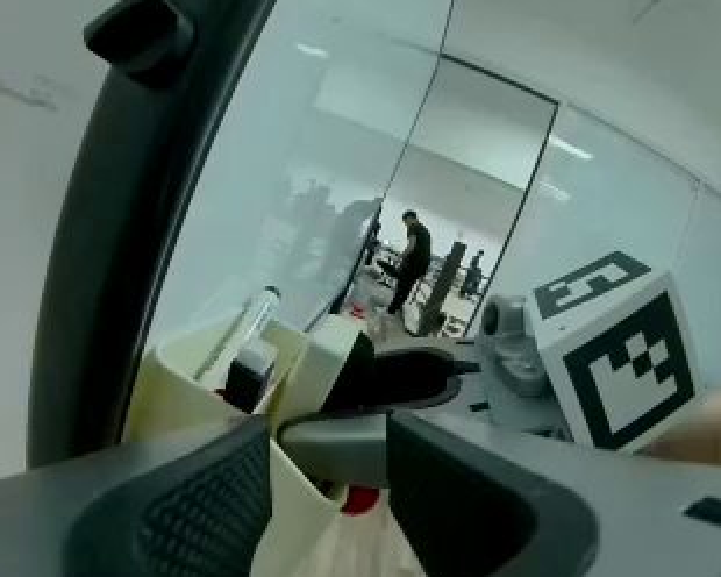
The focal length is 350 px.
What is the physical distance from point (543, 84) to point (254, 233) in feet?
8.662

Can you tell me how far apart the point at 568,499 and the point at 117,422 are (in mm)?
137

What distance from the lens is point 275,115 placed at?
156 mm

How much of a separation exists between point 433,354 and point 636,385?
0.366ft

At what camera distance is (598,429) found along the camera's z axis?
0.411ft

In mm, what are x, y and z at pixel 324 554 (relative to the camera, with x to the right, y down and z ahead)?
(-105, 954, 1110)

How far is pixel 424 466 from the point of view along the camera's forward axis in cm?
8.7

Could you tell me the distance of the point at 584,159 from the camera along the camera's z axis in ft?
7.003

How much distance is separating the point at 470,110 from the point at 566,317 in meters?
2.736

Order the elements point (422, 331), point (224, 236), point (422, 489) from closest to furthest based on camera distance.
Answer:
point (422, 489) < point (224, 236) < point (422, 331)

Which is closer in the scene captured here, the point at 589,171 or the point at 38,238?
the point at 38,238

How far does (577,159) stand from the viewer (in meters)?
2.142

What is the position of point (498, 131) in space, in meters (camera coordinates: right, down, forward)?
(1.078, -1.170, 2.458)

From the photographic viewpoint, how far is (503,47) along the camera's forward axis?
2057 millimetres

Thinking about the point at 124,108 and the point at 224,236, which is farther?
the point at 224,236

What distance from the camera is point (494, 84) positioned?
2136 mm

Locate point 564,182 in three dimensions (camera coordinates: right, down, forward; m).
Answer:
(1.398, -0.687, 2.186)

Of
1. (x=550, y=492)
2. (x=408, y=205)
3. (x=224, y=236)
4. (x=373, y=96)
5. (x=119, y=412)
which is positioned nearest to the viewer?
(x=550, y=492)

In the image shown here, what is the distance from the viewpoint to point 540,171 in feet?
7.222

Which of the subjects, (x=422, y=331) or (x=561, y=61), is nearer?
(x=561, y=61)

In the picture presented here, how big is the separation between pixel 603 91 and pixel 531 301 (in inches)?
110.22

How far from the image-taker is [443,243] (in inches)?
127.98

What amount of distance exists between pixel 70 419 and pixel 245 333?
0.125 meters
